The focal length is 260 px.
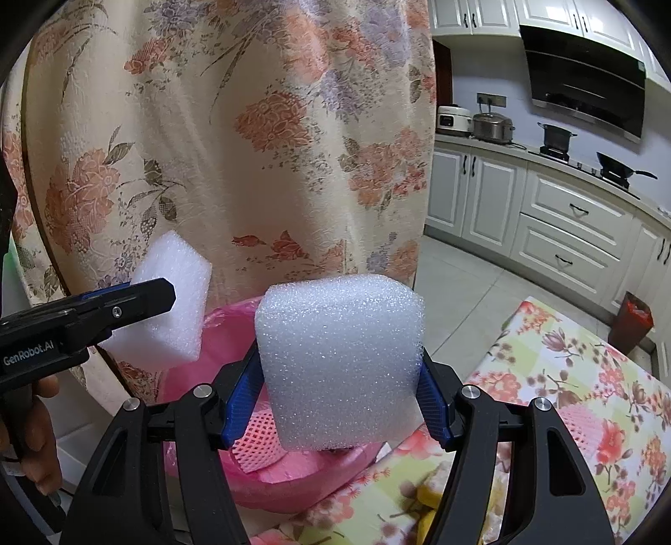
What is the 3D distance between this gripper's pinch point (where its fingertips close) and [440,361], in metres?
1.019

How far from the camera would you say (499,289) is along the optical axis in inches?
52.43

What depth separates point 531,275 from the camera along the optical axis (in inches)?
52.14

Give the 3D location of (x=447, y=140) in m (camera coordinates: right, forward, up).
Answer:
(0.722, 1.410, 0.894)

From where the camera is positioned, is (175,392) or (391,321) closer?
(391,321)

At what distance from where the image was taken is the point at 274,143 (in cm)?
24.7

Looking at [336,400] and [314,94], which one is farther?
[314,94]

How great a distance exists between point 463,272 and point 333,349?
1.623 metres

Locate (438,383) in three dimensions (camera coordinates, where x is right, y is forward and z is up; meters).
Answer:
(0.036, 0.080, -0.037)

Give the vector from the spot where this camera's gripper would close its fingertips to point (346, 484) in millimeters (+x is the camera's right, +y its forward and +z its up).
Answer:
(8, 59, -161)

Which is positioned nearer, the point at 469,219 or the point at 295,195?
the point at 295,195

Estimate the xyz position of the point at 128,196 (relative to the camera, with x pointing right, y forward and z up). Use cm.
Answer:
(-20.7, 18.5, 8.0)

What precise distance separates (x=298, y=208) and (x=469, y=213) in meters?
1.588

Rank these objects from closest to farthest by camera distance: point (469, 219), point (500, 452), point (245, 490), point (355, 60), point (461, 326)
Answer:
point (245, 490) < point (500, 452) < point (355, 60) < point (461, 326) < point (469, 219)

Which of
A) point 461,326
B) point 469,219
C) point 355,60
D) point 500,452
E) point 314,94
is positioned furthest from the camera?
point 469,219

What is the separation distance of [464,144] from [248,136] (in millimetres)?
1574

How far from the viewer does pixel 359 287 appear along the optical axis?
96 mm

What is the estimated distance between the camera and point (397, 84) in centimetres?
33.0

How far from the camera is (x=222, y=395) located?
0.237 feet

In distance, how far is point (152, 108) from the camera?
0.550 feet

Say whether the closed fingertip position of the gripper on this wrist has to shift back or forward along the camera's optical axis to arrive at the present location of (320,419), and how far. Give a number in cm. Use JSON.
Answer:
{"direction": "back", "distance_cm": 4.0}

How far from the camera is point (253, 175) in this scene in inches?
10.50

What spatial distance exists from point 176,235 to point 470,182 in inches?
66.73

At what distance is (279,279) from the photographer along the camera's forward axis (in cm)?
35.0

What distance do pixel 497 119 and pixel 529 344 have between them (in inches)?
62.62

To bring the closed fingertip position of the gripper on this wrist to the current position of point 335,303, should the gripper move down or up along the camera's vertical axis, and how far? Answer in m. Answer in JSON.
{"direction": "up", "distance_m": 0.028}

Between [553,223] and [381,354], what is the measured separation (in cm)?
160.6
